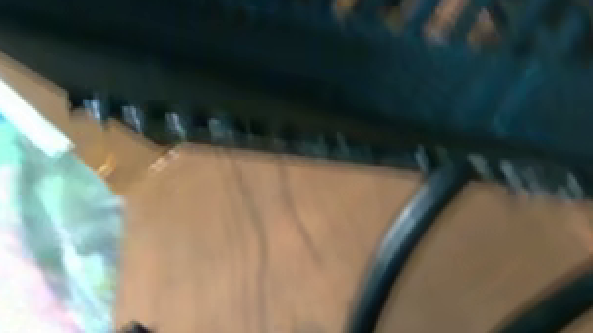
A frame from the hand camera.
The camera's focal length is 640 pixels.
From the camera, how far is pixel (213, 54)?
6.3 cm
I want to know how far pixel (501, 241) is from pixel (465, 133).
41.8 cm
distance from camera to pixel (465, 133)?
6.3 cm
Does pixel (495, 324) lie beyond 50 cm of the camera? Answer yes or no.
No
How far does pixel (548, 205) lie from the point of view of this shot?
45.0 cm
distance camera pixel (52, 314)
110.1 cm
